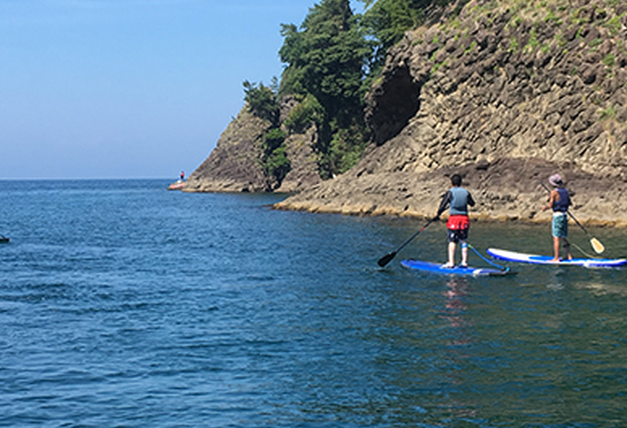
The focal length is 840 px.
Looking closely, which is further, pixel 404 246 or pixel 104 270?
pixel 404 246

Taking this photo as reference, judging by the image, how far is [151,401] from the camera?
11.8 m

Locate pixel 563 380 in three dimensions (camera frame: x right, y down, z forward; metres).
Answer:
(3.63, 2.43, 12.94)

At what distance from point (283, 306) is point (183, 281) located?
19.2ft

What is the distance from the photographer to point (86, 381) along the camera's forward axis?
12.8 meters

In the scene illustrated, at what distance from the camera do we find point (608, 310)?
19.1m

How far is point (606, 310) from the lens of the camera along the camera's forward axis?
751 inches

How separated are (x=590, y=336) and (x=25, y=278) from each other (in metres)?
17.2

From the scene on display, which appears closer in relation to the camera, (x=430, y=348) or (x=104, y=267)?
(x=430, y=348)

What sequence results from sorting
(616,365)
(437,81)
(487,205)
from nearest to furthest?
(616,365), (487,205), (437,81)

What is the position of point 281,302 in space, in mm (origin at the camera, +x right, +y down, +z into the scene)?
(-807, 2214, 21039)

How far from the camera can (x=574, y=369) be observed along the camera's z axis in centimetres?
1366

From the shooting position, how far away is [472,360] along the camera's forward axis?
14235mm

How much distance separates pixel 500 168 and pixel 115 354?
3952cm

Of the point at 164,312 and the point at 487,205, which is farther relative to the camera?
the point at 487,205

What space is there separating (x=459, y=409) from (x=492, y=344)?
14.4 feet

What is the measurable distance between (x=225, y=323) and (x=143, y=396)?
6079mm

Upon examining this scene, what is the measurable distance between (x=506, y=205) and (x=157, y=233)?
19.6 m

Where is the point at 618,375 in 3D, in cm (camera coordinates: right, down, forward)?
(450, 240, 1324)

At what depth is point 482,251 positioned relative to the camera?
3294 cm

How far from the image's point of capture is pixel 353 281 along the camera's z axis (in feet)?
81.6

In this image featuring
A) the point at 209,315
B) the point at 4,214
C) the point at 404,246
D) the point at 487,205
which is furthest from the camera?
the point at 4,214

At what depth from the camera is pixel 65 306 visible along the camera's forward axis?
20.4 m
